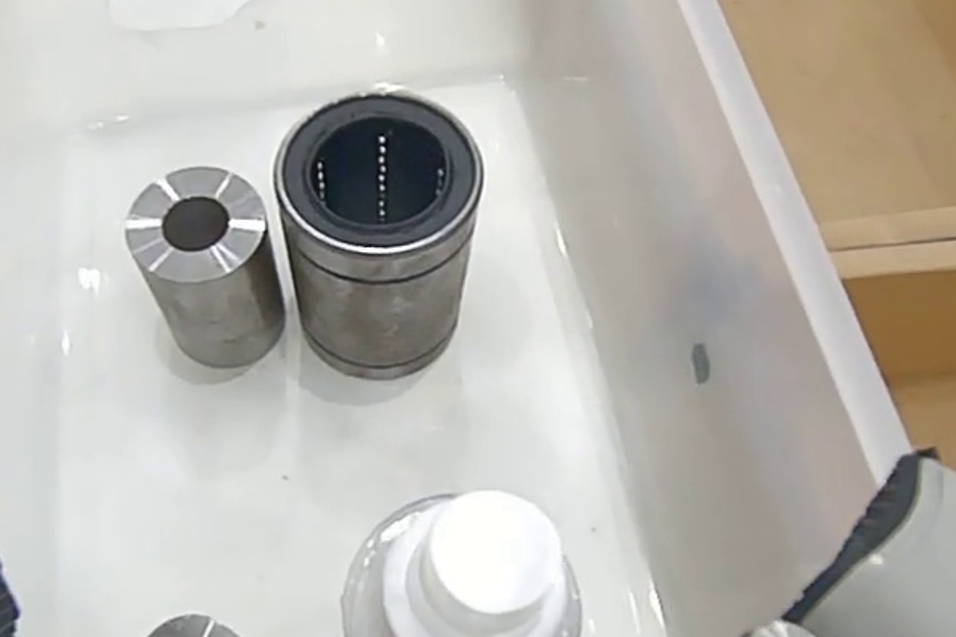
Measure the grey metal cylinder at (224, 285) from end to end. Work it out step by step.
True span ≈ 5.9 cm
Endpoints: (170, 175), (260, 356)
Span in the image = sqrt((260 - 170)^2 + (356 - 175)^2) = 202 px
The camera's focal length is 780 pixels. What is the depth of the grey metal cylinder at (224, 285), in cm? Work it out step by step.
Depth = focal length * true span / span in the image = 780 * 5.9 / 202 = 22.8 cm
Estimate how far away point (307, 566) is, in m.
0.227
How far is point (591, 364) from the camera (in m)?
0.249
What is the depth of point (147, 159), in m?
0.280
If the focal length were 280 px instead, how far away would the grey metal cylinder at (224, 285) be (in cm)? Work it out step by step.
Depth = focal length * true span / span in the image = 280 * 5.9 / 202 = 8.2 cm
